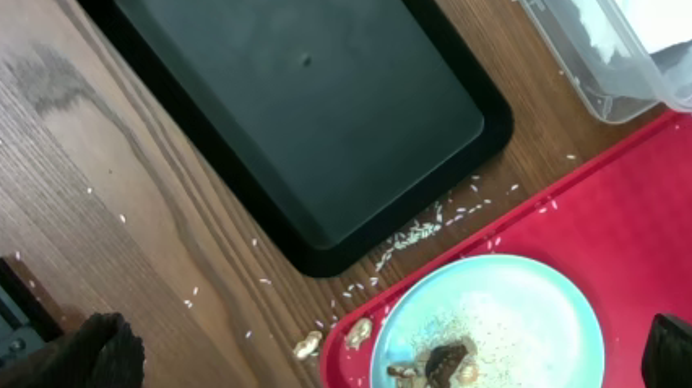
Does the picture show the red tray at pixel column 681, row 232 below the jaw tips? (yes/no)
No.
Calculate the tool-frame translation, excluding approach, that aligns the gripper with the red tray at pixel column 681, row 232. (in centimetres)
Right by 23.9 centimetres, down by 17.6 centimetres.
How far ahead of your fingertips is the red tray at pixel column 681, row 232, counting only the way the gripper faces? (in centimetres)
Roughly 29.1 centimetres.
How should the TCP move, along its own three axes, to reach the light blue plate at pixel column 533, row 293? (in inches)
Right by 4.5 inches, down by 8.4 inches, forward by 10.2 inches.
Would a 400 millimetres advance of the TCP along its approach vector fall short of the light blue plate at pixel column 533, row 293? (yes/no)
No.
